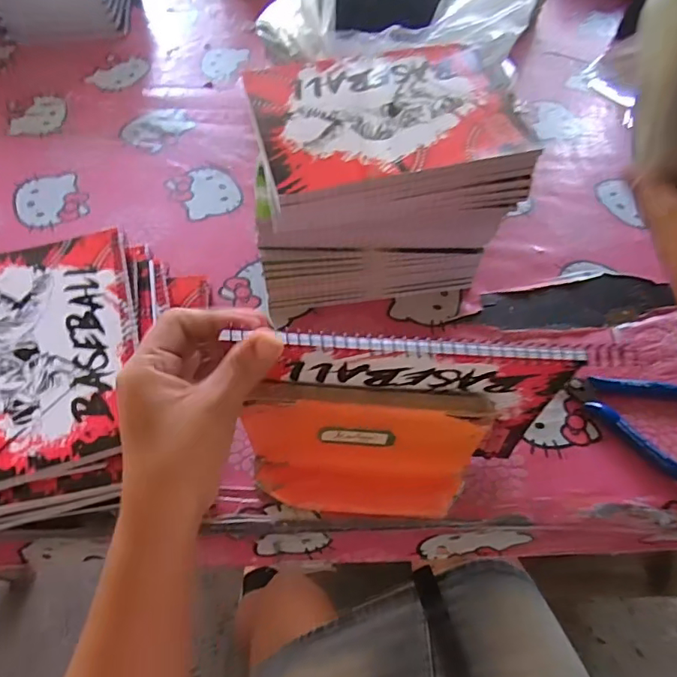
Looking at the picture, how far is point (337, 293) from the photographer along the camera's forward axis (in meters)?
0.471

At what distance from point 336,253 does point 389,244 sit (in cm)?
4.6

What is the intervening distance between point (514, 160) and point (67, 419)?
362mm

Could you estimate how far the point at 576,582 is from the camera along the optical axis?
117.1 cm

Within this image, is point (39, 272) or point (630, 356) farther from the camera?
point (630, 356)

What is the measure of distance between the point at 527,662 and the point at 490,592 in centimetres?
7.0

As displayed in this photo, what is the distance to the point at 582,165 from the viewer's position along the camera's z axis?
1.942 ft

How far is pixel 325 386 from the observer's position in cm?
31.2

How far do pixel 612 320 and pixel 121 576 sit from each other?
0.450 metres

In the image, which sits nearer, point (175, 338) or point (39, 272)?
point (175, 338)

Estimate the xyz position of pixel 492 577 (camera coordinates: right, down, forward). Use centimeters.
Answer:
(16.7, 25.9, 54.9)

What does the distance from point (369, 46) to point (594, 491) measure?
44.1cm

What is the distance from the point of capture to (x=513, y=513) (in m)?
0.373

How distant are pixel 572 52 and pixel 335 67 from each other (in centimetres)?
53.3

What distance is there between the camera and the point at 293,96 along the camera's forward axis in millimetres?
396

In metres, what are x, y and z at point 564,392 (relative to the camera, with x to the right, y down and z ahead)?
(0.192, 0.046, 0.430)

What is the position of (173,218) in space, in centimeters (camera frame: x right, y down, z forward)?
(-17.5, -12.8, 53.7)

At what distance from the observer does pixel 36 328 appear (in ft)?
1.235

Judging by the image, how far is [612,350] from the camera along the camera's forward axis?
1.511 feet

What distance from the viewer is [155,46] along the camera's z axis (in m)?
0.719

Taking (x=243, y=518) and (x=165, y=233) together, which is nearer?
(x=243, y=518)

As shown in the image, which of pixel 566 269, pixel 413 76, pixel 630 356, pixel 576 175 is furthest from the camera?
pixel 576 175

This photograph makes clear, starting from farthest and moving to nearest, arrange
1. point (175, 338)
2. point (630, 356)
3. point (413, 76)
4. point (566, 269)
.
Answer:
point (566, 269) → point (630, 356) → point (413, 76) → point (175, 338)
